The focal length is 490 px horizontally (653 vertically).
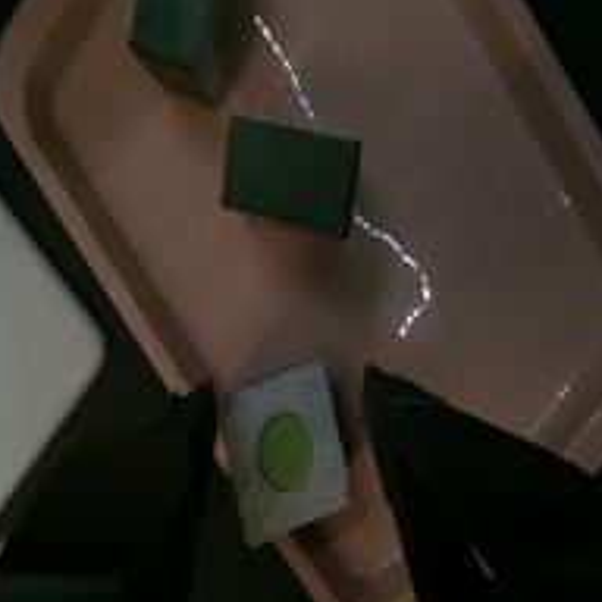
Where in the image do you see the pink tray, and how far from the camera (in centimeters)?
(487, 161), 17.2 centimeters

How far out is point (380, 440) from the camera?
5.17 inches

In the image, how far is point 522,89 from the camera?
168 mm

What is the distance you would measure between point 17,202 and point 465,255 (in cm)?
16.0

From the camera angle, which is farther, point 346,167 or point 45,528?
point 346,167

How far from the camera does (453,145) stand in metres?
0.171

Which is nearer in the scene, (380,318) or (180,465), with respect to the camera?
(180,465)

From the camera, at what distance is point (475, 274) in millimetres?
174

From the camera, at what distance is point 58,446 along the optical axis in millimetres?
176

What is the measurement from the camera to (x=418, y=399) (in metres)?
0.119

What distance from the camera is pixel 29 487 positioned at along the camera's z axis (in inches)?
7.00

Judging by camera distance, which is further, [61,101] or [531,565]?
[61,101]

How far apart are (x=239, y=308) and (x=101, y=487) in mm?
94

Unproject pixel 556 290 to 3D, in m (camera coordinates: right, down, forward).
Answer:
(0.087, -0.003, 0.174)

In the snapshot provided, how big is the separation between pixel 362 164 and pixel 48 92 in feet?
0.364

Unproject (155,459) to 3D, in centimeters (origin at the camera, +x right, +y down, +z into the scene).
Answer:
(-2.9, 2.4, 9.4)

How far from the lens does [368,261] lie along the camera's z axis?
0.569 ft

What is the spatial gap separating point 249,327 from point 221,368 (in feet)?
0.050
